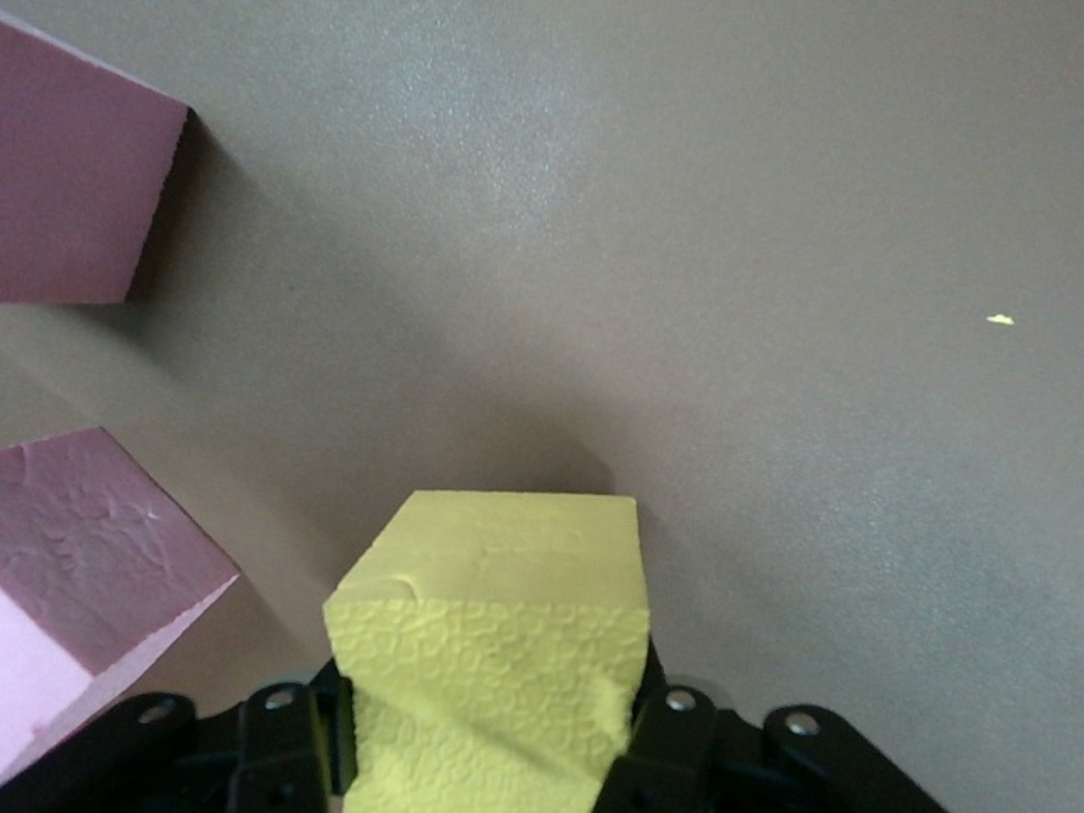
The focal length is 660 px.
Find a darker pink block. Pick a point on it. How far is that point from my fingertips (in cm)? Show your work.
Where the fingertips would meet: at (506, 661), depth ≈ 16.4 cm
Darker pink block: at (77, 178), depth ≈ 15.4 cm
Forward = object depth - fingertip depth = 15.4 - 16.4 = -1.0 cm
Right of the fingertips ≈ -10.1 cm
Down from the fingertips ≈ -11.8 cm
Straight-line distance = √(forward² + right² + down²) = √((-1.0)² + (-10.1)² + (-11.8)²) = 15.6 cm
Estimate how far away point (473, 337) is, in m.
0.181
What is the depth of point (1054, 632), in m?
0.181
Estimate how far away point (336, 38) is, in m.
0.171
